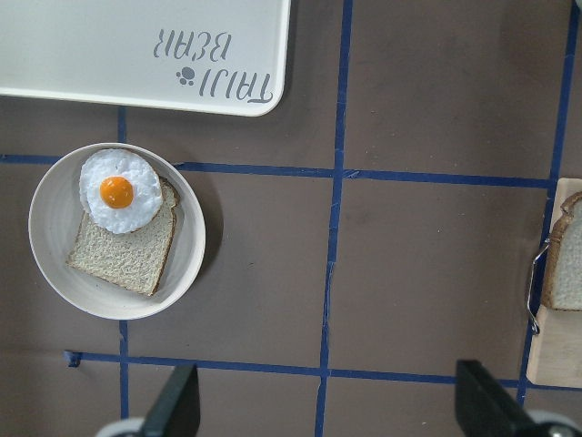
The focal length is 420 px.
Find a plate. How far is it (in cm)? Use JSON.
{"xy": [55, 214], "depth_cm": 47.9}
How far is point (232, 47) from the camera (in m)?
0.456
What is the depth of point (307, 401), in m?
0.517
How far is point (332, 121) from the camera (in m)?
0.465
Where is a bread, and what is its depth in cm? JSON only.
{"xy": [562, 277], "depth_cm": 45.4}
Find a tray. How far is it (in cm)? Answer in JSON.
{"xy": [188, 55], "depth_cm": 45.9}
